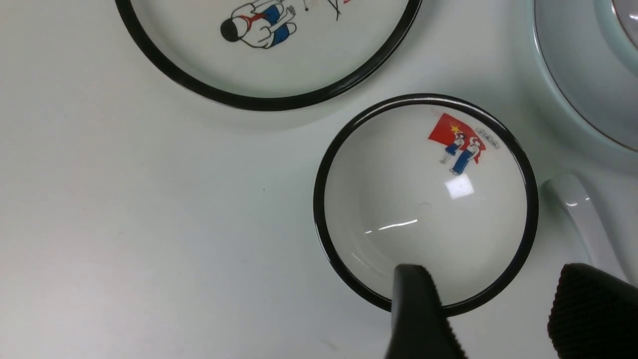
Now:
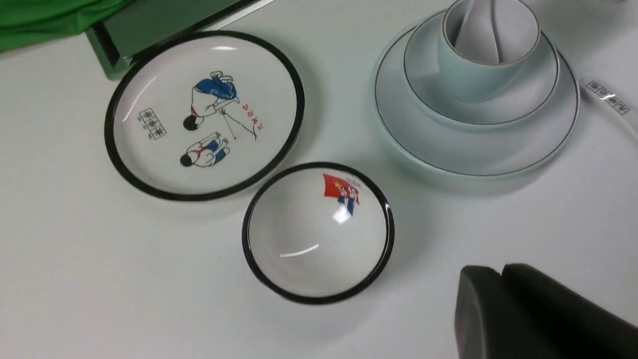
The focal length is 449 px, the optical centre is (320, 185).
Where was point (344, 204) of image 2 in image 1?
[453, 156]
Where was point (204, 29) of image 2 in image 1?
out of view
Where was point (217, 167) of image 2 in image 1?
[274, 52]
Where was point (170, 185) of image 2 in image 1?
[203, 69]
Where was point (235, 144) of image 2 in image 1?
[305, 19]
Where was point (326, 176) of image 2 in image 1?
[445, 116]
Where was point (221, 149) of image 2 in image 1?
[284, 24]
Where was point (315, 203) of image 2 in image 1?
[412, 146]
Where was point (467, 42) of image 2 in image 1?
out of view
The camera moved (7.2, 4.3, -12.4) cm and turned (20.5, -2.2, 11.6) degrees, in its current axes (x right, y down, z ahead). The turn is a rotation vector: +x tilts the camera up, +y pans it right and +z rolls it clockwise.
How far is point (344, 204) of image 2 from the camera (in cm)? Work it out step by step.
In image 1: (453, 156)
Lens distortion: small
Corrected for the turn = (453, 156) rotated by (-20.5, 2.2, -11.6) degrees = (484, 290)
Shift in x = 484 - 344 = 140 px
Pixels from centre = 484 - 320 = 164 px
Depth = (focal length * move right - pixels from centre * move ahead) / shift = (449 * 7.2 - 164 * (-12.4)) / 140 = (3232.8 - (-2033.6)) / 140 = 5266.4 / 140 = 37.6 cm
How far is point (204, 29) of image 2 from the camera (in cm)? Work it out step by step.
In image 1: out of view, so can't triangulate
Estimated depth: about 49.1 cm
